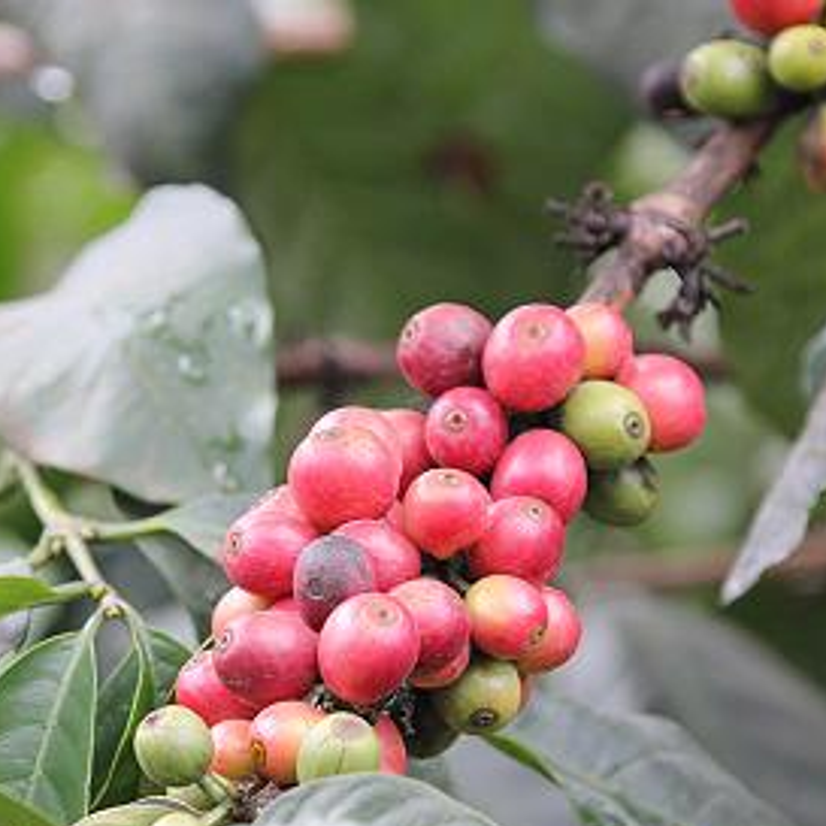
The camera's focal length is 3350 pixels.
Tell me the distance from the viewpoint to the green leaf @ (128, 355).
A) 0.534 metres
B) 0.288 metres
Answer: A) 0.534 metres
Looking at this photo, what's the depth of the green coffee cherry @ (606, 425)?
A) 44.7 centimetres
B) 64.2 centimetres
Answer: A) 44.7 centimetres
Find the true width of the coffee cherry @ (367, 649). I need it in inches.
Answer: 0.5 inches.
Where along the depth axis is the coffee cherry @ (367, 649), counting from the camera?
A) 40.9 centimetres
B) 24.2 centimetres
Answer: A) 40.9 centimetres
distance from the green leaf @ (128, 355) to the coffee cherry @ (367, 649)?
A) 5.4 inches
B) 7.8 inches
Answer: A) 5.4 inches
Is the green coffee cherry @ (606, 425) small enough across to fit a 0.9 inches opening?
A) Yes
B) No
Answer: A) Yes
